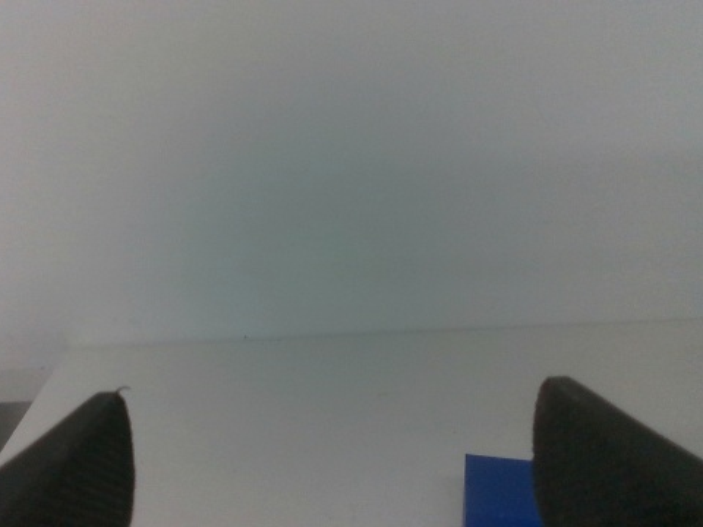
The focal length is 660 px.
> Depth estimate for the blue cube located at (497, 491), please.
14.2 in
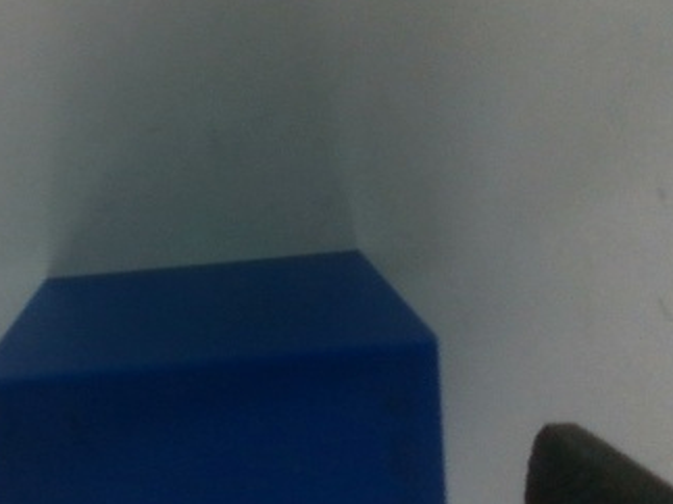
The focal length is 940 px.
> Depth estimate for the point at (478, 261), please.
6.1 in
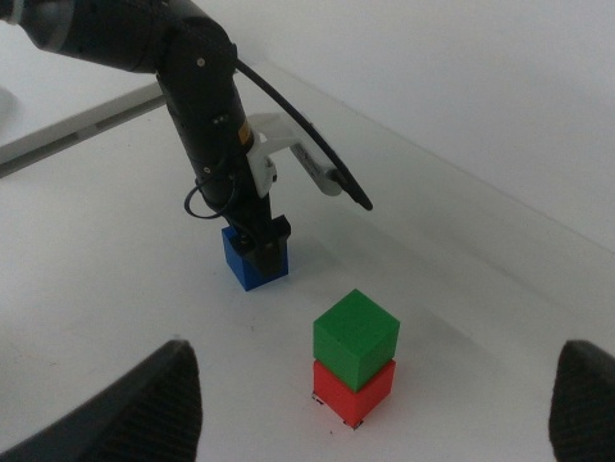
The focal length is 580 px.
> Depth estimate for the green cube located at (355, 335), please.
17.5 in
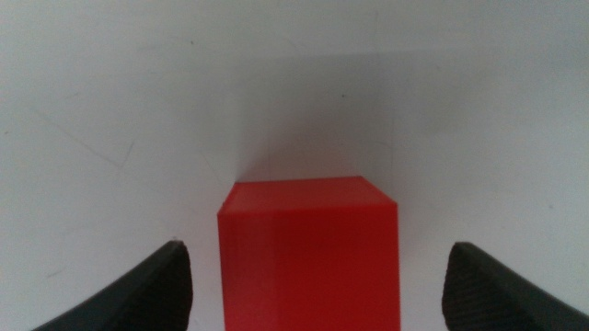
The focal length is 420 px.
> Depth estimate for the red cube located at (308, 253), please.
4.5 in
